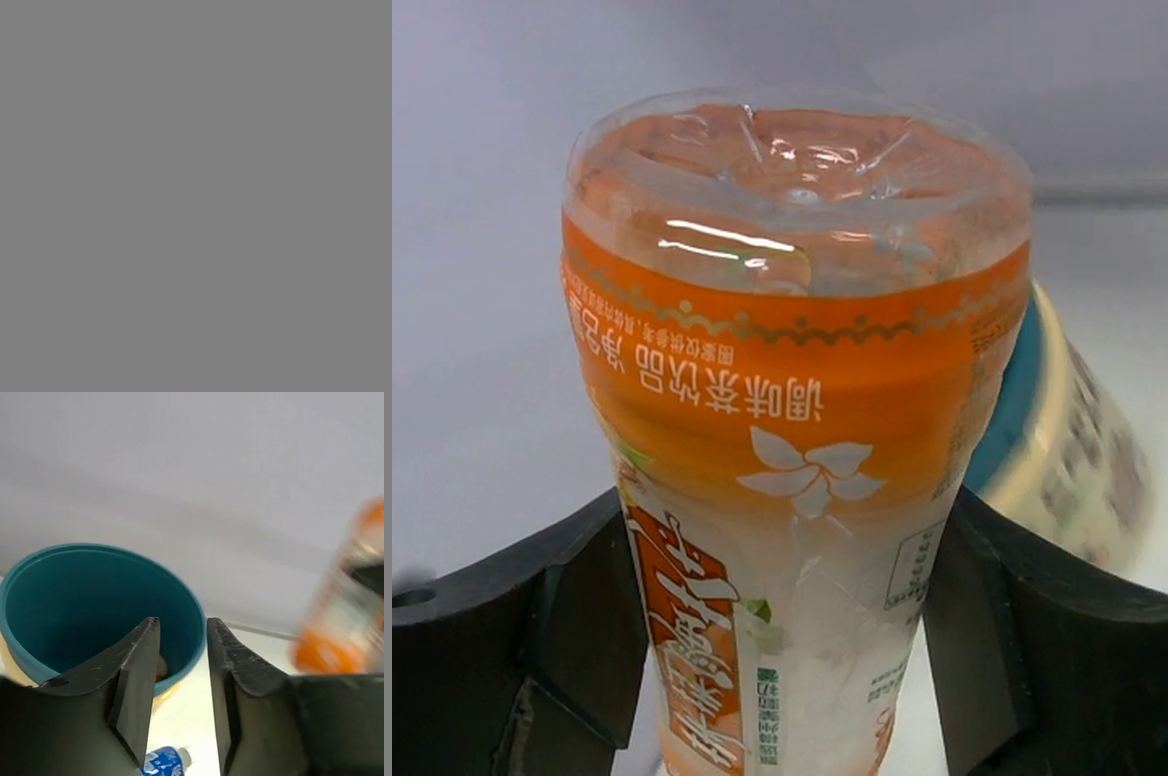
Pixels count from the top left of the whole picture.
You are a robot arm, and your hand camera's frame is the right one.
Give the depth of the bottle at column 795, row 405 relative to the camera.
Answer: 7.5 centimetres
In this picture, how far from the camera is the surface at column 695, row 723?
Answer: 12.4 centimetres
I need the actual distance from the bottle at column 795, row 405 to the surface at column 695, row 723, not the on-screen one.
Answer: 8.2 centimetres
Of the surface at column 460, row 583 and the surface at column 591, row 514, which has the smaller depth?
Answer: the surface at column 460, row 583
